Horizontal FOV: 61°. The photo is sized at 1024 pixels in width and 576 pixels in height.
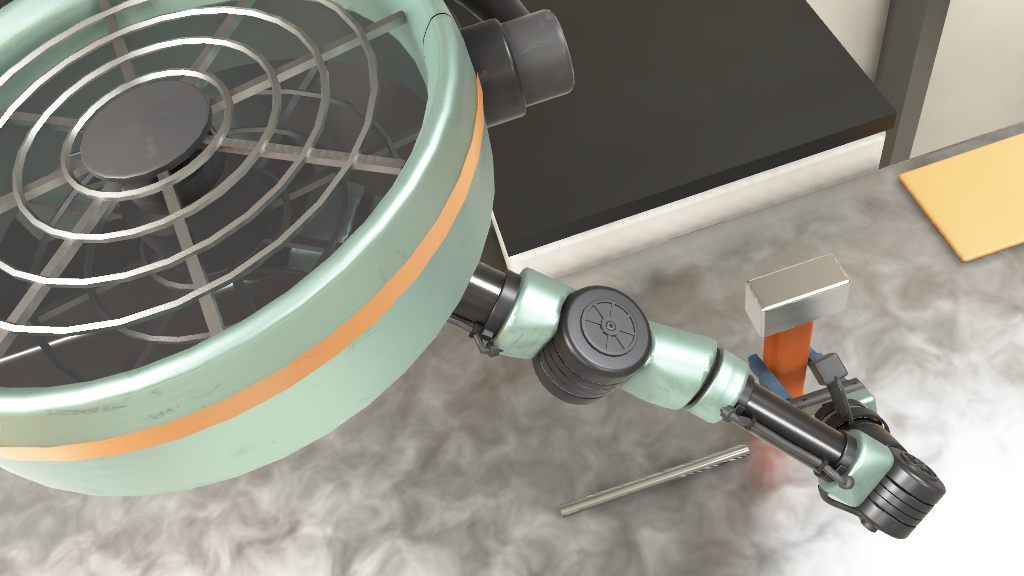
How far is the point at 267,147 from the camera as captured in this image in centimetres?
31.1

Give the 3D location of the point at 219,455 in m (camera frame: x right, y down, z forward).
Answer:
(-0.095, 0.054, 0.283)

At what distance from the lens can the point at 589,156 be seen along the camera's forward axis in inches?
49.66

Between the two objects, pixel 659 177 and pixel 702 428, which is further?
pixel 659 177

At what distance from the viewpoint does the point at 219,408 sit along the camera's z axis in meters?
0.261

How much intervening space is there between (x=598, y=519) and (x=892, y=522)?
0.399 m

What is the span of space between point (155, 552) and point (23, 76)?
0.913m

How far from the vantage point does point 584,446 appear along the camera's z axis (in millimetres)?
1119

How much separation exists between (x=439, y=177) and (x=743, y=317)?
961mm

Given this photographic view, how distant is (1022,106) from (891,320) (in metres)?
1.482

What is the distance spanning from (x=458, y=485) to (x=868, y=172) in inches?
29.55

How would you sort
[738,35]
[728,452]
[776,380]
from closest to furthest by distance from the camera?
1. [776,380]
2. [728,452]
3. [738,35]

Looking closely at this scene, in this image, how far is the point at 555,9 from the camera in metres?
1.467

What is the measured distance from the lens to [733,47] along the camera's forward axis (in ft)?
4.377

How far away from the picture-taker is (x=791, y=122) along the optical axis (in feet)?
4.022

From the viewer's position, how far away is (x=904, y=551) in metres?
0.974

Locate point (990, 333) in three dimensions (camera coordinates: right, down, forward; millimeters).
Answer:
(605, 58, 1103)

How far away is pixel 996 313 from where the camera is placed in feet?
3.663

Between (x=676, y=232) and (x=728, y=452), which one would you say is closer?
(x=728, y=452)

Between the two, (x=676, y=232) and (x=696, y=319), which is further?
(x=676, y=232)

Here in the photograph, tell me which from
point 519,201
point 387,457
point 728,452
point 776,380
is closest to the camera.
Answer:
point 776,380

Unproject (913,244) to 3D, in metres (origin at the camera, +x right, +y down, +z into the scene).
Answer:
(0.551, -0.060, 1.198)

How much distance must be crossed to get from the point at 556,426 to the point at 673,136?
449mm
